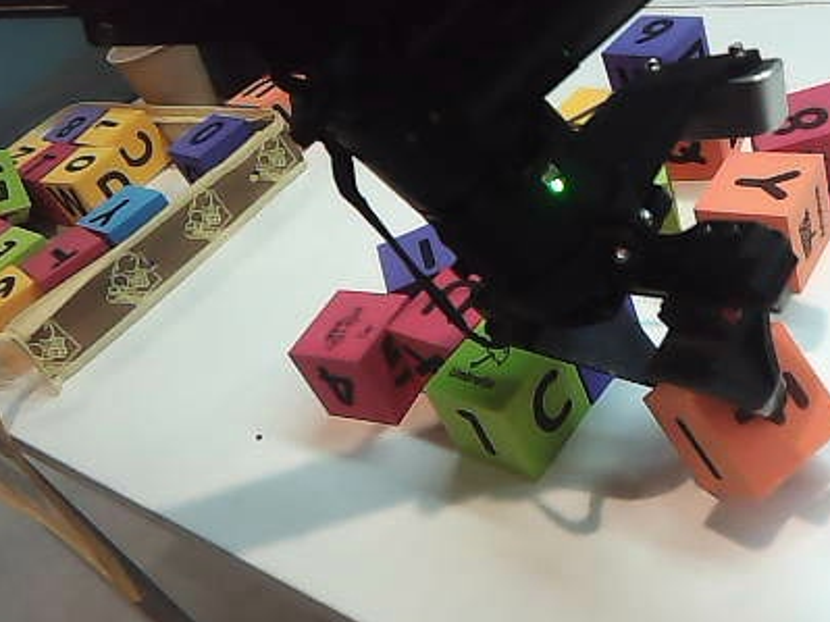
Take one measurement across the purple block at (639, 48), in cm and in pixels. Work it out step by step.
Actual size ≈ 6.8 cm
Edge pixels: (604, 62), (701, 25)
Size in the image = √((701 - 604)² + (62 - 25)²) = 104 px
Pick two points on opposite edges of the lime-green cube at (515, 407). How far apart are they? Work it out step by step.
Actual size ≈ 7.2 cm
Edge pixels: (433, 376), (573, 430)
Size in the image = √((573 - 433)² + (430 - 376)²) = 150 px
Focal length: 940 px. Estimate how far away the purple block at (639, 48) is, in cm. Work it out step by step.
Depth = focal length · actual size / size in the image = 940 · 6.8 / 104 = 61.5 cm
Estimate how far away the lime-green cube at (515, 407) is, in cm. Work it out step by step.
Depth = focal length · actual size / size in the image = 940 · 7.2 / 150 = 45.1 cm
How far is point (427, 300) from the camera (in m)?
0.495
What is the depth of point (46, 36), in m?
3.090
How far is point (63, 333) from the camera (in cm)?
64.0
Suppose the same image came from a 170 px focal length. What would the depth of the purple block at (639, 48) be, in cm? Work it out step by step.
Depth = focal length · actual size / size in the image = 170 · 6.8 / 104 = 11.1 cm
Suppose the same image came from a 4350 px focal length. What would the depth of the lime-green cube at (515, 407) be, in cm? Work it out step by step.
Depth = focal length · actual size / size in the image = 4350 · 7.2 / 150 = 208.8 cm
